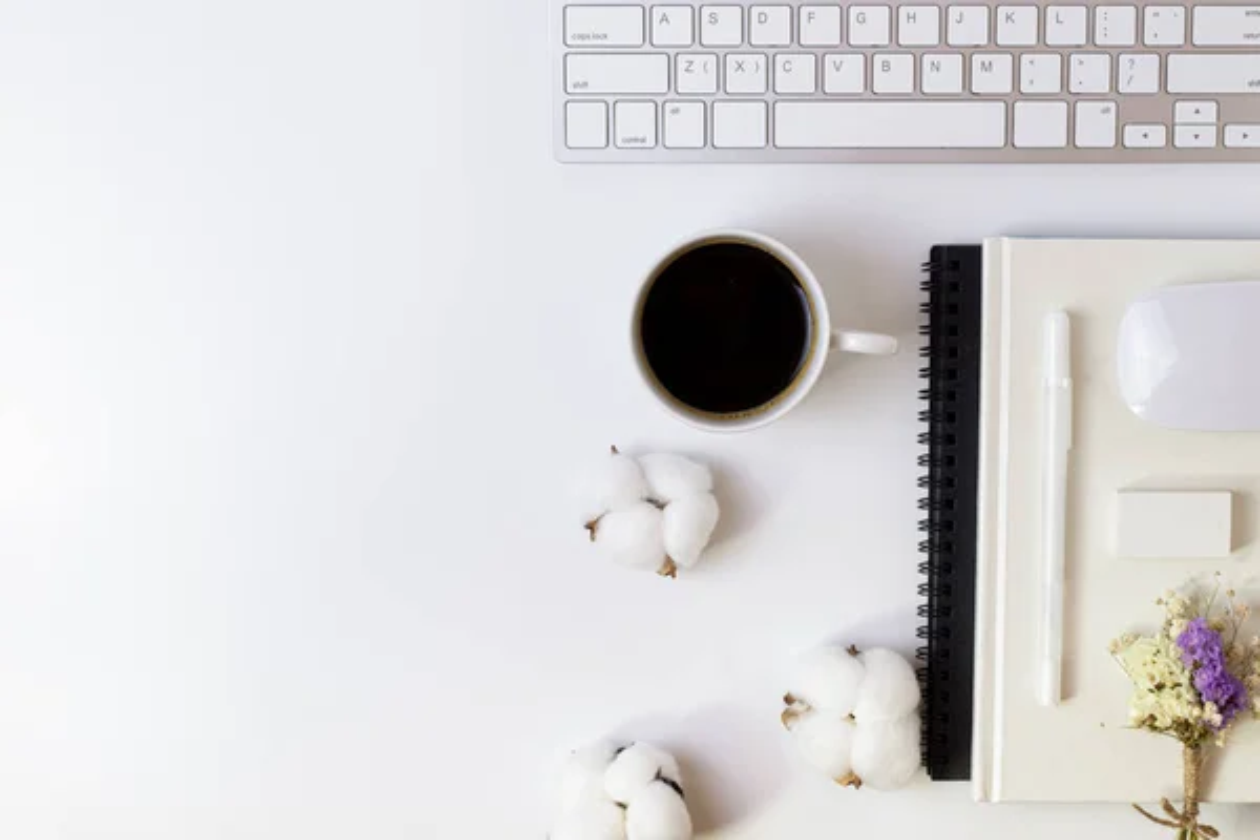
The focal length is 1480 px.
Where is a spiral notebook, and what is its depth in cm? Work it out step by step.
Location: (950, 502)
Endpoints: (946, 780), (954, 246)
Size in pixels = √((954 - 946)² + (780 - 246)²) = 534 px
True size ≈ 21.0 cm
Depth = focal length × true size / size in pixels = 1480 × 21.0 / 534 = 58.2 cm
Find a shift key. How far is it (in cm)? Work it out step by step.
Location: (618, 72)
Endpoints: (565, 72), (668, 74)
Size in pixels = √((668 - 565)² + (74 - 72)²) = 103 px
True size ≈ 4.0 cm
Depth = focal length × true size / size in pixels = 1480 × 4.0 / 103 = 57.5 cm
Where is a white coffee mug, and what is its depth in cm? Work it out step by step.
Location: (809, 358)
Endpoints: (633, 341), (895, 339)
Size in pixels = √((895 - 633)² + (341 - 339)²) = 262 px
True size ≈ 9.9 cm
Depth = focal length × true size / size in pixels = 1480 × 9.9 / 262 = 55.9 cm
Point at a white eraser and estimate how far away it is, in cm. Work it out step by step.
Location: (1174, 523)
Endpoints: (1116, 523), (1231, 523)
Size in pixels = 1231 - 1116 = 115 px
True size ≈ 4.4 cm
Depth = focal length × true size / size in pixels = 1480 × 4.4 / 115 = 56.6 cm
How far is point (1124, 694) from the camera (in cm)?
57.6
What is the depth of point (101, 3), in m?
0.593
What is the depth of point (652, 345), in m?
0.570
